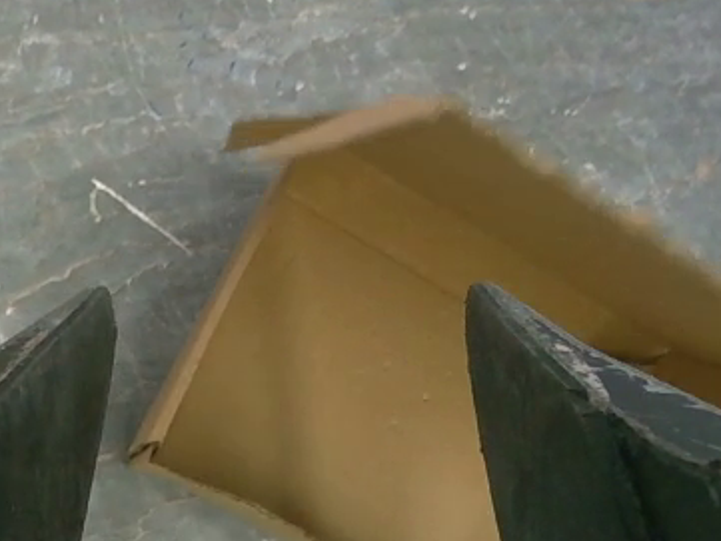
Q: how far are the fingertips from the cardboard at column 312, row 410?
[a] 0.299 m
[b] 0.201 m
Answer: a
